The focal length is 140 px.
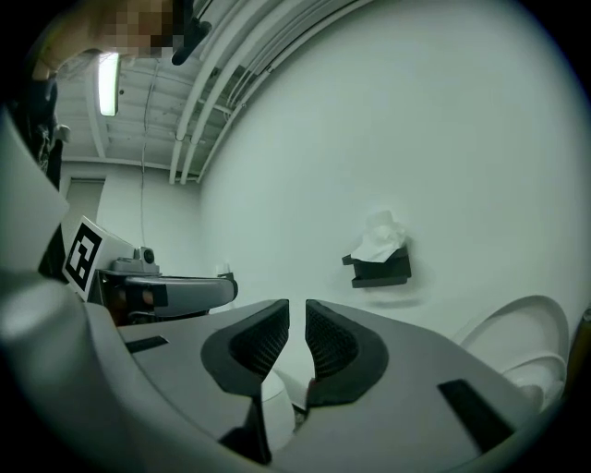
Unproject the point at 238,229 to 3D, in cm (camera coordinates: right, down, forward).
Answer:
(-41.7, -3.9, 97.2)

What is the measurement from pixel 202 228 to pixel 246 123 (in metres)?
1.439

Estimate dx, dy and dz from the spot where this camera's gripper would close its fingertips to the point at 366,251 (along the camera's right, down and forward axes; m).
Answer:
(0.181, -0.011, 0.220)

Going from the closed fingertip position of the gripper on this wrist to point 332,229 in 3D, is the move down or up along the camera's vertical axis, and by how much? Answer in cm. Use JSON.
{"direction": "up", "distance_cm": 7.2}

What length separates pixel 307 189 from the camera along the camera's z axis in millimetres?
569

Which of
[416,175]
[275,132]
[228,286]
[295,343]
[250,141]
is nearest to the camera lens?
[228,286]

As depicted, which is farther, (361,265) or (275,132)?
(275,132)

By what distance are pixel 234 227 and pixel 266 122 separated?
796 millimetres

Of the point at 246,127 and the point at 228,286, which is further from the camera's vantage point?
the point at 246,127

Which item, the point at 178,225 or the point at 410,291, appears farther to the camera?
the point at 178,225

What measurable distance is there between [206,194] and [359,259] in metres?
1.998

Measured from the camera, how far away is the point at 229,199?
1.104 metres

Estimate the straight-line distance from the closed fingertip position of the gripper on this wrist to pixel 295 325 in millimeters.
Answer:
637

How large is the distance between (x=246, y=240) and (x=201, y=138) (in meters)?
1.726

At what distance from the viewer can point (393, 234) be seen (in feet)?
1.063

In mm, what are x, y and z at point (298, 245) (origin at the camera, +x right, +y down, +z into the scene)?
(11, 45, 601)

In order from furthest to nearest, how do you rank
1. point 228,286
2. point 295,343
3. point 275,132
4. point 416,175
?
point 275,132 > point 295,343 > point 416,175 > point 228,286

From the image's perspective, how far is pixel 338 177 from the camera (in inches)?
18.85

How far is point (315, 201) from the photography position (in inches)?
21.54

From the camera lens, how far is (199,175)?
1.719m

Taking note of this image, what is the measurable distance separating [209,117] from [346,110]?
1790 millimetres

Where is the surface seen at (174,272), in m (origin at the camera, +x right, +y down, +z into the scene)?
(-1.606, 0.489, 1.467)

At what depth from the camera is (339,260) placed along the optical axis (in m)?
0.480

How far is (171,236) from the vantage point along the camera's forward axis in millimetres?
1549

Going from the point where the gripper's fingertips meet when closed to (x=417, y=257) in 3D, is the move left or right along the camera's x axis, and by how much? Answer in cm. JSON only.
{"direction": "right", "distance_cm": 34.6}

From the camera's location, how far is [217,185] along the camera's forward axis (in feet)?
4.403

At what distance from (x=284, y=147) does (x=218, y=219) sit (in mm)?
991
